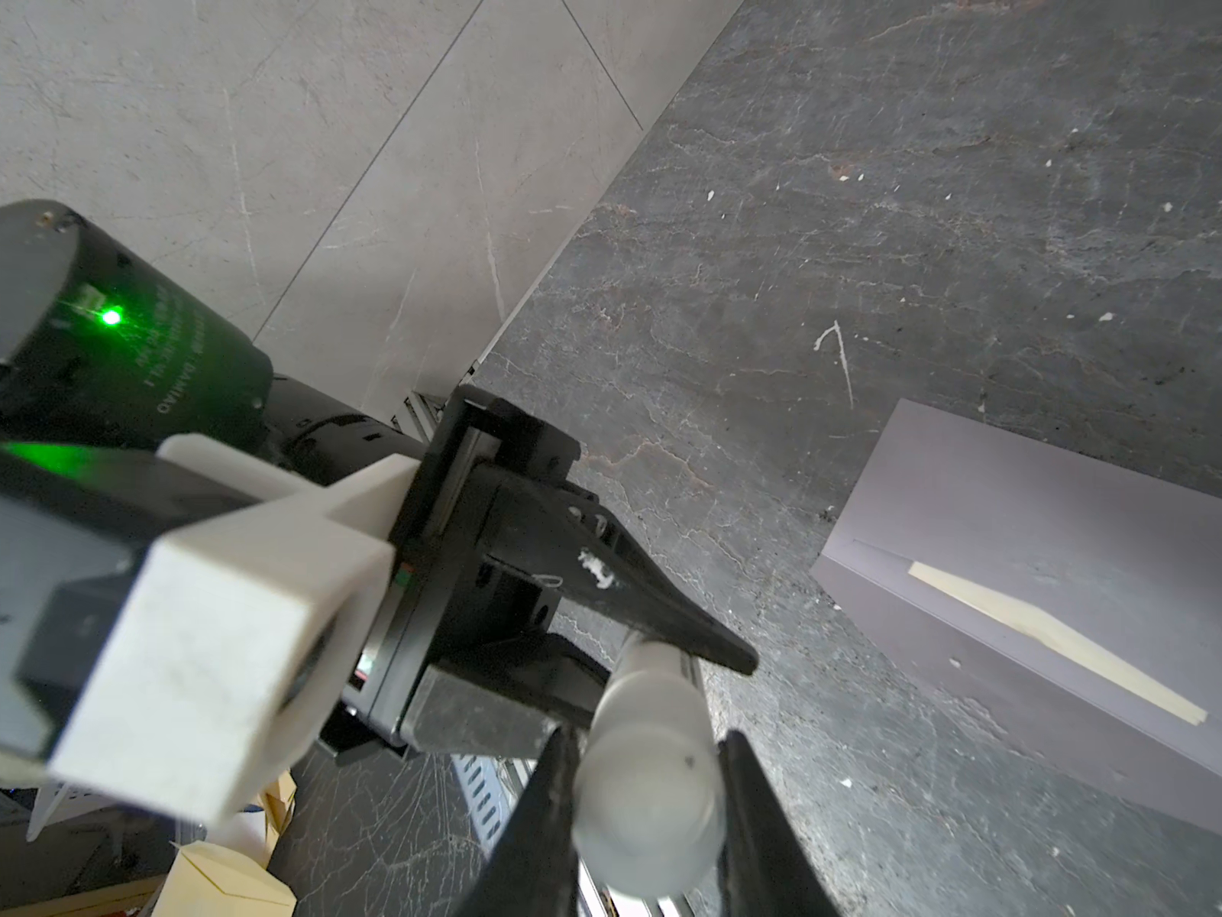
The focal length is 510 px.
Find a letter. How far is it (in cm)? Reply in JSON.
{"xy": [1064, 643], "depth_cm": 26.0}
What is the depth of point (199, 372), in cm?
14.2
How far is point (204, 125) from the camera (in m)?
0.452
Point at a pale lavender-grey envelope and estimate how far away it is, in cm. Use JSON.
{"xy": [1142, 556], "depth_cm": 25.5}
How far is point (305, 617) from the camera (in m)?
0.065
